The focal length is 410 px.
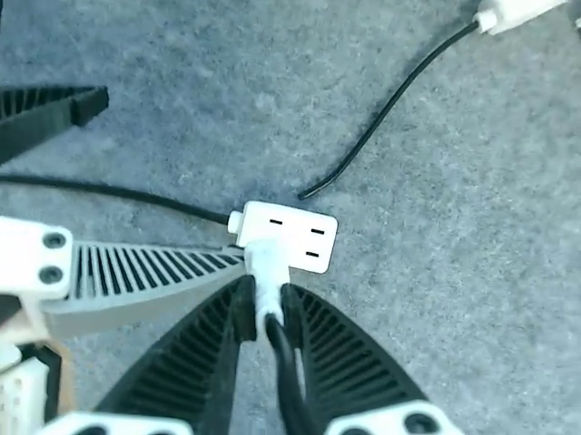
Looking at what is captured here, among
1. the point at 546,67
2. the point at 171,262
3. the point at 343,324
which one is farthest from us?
the point at 546,67

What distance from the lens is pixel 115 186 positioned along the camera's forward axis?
24.0 cm

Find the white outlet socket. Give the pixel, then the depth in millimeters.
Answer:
(295, 234), 220 millimeters

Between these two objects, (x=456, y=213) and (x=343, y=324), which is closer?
(x=343, y=324)

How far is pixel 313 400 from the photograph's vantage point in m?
0.08

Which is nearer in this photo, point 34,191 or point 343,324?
point 343,324

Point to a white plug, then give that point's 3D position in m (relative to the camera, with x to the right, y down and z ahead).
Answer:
[261, 272], at (-0.009, 0.020, 0.141)

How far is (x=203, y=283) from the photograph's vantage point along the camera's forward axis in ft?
0.48

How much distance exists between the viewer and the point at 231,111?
23.8 centimetres

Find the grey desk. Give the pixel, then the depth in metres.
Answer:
[454,299], 0.236 metres

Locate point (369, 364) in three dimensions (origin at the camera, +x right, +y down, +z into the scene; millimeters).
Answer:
(18, 34, 92)

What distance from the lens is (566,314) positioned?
0.771 feet

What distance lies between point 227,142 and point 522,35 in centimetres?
17.8

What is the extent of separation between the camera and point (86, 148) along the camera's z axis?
24.0cm

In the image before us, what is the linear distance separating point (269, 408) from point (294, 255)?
0.09 meters

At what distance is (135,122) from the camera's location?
0.24 meters

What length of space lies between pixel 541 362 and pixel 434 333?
6.3cm

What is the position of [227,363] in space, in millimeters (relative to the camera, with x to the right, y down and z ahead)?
(-14, 36, 99)

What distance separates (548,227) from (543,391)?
0.10m

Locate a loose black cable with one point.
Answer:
(367,136)

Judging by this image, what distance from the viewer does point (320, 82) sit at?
23.6cm
